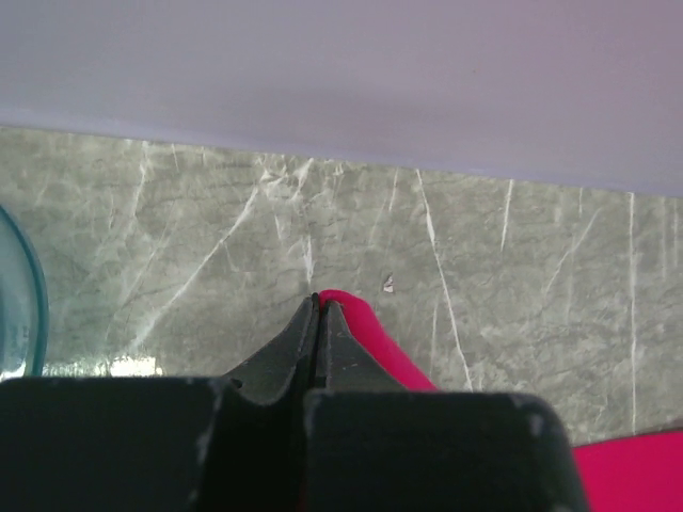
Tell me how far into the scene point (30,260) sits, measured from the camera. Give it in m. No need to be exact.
About 0.15 m.
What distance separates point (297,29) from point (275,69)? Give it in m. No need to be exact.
About 0.03 m, straight-line.
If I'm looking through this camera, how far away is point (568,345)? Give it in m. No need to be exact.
Its depth is about 0.34 m.
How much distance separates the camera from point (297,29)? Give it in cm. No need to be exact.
Roughly 19 cm from the viewpoint.
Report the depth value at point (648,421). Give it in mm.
It's about 350 mm away.
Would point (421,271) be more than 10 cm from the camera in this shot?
Yep.
